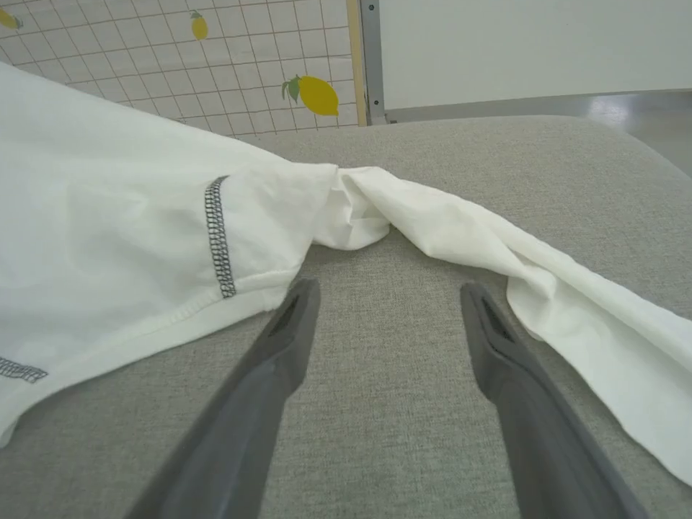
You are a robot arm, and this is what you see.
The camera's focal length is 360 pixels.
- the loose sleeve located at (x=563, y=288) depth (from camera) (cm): 18.7
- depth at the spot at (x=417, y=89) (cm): 94.0
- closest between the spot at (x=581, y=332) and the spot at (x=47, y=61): spot at (x=581, y=332)
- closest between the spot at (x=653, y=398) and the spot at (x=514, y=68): spot at (x=653, y=398)
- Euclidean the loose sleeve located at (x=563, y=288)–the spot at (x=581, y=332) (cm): 2.6
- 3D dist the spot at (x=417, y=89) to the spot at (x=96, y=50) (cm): 72.3
